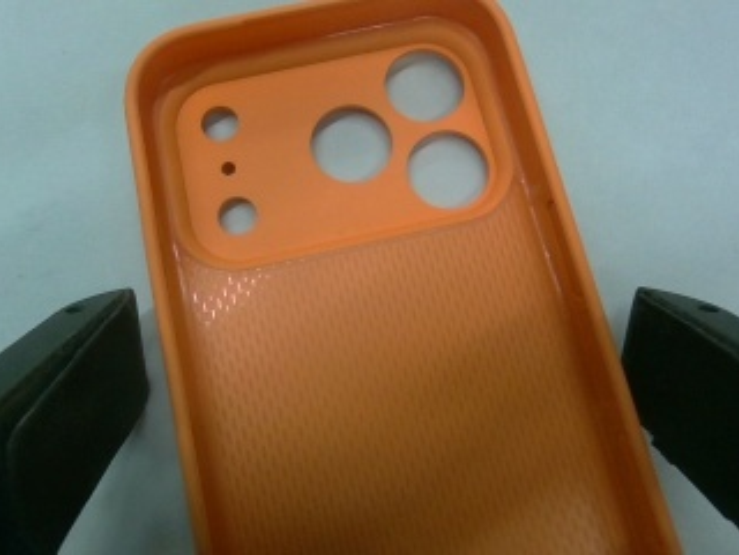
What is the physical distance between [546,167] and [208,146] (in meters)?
0.067

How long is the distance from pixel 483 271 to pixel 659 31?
2.88 inches

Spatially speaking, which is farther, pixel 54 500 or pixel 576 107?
pixel 576 107

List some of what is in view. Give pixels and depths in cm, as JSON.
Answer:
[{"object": "phone case", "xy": [384, 301], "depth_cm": 9.8}]

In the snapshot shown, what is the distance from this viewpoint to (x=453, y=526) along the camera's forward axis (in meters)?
0.093

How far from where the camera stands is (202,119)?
102 millimetres

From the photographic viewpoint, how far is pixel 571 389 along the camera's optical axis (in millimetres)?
98

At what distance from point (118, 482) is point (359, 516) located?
4.6 cm

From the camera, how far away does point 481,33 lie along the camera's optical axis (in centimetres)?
10.6

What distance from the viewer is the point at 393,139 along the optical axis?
10.5cm

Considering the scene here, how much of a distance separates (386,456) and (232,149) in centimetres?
6.8

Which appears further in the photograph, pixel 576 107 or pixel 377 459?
pixel 576 107

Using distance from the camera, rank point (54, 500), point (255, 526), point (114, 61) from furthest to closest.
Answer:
point (114, 61) → point (255, 526) → point (54, 500)

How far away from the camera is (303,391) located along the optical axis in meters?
0.094

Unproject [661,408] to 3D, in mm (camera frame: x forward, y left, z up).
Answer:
(82, -46, -21)

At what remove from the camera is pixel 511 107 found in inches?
4.08

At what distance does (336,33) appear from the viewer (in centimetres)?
10.6

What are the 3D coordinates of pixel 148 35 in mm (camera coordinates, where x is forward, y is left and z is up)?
(112, 51, 56)
